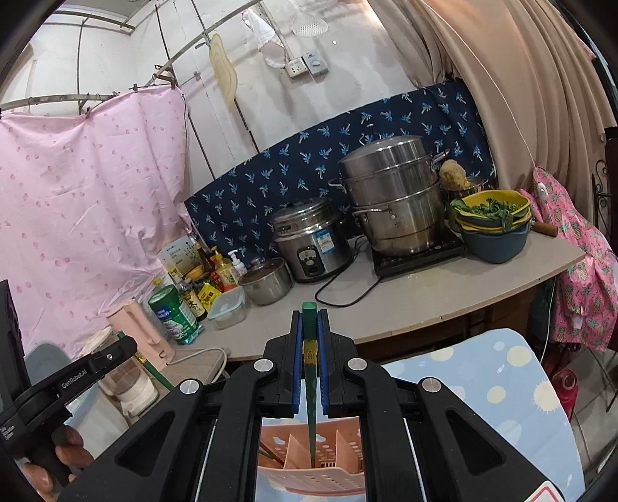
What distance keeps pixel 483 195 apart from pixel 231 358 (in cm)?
90.9

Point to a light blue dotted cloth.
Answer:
(501, 390)

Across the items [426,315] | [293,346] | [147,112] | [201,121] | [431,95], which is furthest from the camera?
[201,121]

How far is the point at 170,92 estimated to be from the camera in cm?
86.1

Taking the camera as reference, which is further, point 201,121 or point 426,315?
point 201,121

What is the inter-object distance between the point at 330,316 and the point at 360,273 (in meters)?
0.218

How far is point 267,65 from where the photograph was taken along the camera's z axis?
33.77 inches

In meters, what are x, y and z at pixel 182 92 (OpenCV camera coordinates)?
(-0.706, -0.918, 0.932)

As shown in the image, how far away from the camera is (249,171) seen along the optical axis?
3.246 feet

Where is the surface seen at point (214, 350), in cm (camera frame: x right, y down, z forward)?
(-28.1, 26.7, 62.8)

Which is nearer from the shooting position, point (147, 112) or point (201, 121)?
point (147, 112)

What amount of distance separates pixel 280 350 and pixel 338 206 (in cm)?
96.9

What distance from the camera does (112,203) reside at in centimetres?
71.5

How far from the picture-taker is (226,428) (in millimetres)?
47

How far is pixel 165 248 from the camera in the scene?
0.977m

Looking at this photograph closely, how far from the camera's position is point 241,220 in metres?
1.120

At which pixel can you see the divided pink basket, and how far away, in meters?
[339, 452], 0.212 meters

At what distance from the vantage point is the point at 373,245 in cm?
73.8

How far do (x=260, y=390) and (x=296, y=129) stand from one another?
1.116m
